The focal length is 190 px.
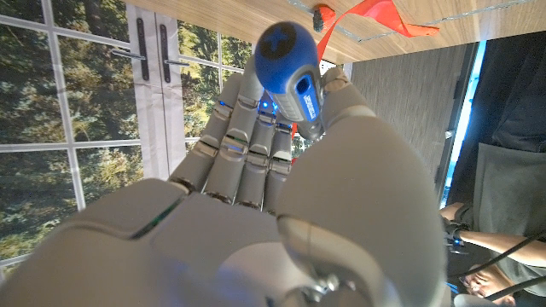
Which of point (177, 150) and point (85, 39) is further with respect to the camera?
point (177, 150)

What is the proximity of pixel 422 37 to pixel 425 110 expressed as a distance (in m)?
1.344

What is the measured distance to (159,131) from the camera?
481 mm

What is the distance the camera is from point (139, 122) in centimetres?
45.2

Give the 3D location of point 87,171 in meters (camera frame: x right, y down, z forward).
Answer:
(-0.406, 0.023, 0.407)

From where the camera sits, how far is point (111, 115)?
417 millimetres

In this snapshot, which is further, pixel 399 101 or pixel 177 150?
pixel 399 101

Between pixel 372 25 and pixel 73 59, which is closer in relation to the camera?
pixel 73 59

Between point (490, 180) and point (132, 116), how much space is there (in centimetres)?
152.5

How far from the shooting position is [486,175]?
97.6cm

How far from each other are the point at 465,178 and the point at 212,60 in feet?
6.096

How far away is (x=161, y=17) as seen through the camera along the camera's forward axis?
456mm

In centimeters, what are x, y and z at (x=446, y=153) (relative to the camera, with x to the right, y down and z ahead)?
(134.8, -5.1, 150.0)

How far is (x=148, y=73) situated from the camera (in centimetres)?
45.0

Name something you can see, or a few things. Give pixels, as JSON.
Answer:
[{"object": "person", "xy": [503, 196]}]

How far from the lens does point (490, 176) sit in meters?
0.951

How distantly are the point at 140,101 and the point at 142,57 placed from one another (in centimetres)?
9.2

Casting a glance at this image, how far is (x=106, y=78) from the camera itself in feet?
1.328
